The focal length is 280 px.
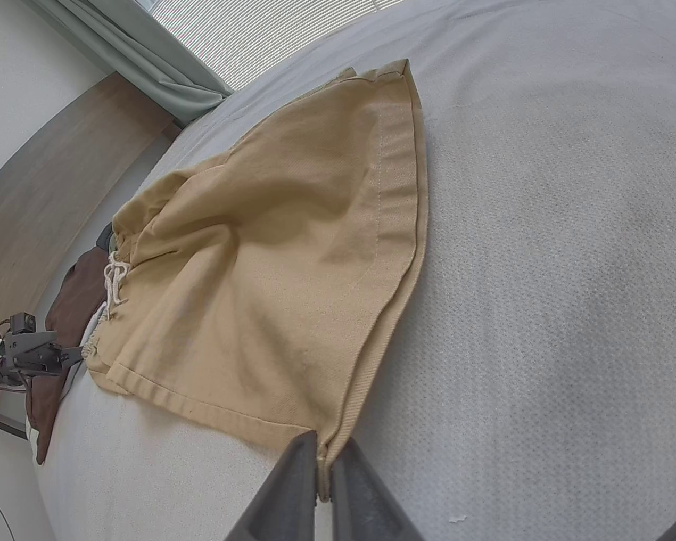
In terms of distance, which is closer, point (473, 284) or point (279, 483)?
point (279, 483)

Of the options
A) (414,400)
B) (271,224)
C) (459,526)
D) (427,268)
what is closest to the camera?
(459,526)

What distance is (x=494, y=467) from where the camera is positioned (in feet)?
0.213

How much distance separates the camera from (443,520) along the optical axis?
6.2 cm

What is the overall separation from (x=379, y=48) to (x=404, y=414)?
484 mm

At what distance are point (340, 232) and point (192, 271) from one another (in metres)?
0.121

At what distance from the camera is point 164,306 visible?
0.177 m

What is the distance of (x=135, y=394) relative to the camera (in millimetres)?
145

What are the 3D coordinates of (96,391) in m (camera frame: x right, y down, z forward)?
(-0.285, 0.139, 0.234)

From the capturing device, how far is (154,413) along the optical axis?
0.159m

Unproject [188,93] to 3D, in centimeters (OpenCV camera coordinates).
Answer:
(-64.5, -79.2, 100.2)

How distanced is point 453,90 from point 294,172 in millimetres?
144

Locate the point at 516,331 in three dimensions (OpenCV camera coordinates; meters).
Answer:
(0.062, 0.020, 0.085)

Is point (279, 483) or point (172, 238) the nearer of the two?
point (279, 483)

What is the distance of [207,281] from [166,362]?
63 millimetres

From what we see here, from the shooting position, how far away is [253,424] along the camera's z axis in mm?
109

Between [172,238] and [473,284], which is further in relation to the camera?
[172,238]

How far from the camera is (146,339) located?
16.3 cm

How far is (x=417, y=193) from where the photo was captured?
129mm

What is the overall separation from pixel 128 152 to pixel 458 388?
1404 millimetres

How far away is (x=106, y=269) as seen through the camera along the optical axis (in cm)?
33.4

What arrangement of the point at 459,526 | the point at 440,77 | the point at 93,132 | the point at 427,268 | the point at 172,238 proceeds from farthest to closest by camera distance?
the point at 93,132
the point at 172,238
the point at 440,77
the point at 427,268
the point at 459,526

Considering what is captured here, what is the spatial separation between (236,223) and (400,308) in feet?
0.491
